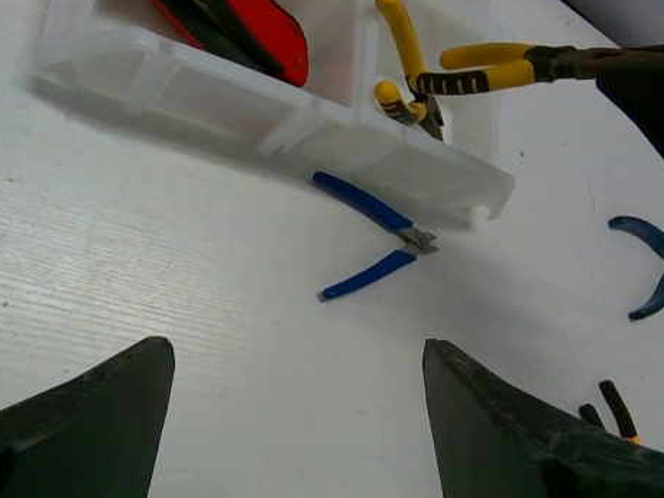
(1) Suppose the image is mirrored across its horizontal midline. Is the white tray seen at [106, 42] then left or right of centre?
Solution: left
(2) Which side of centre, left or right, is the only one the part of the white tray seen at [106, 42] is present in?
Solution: left
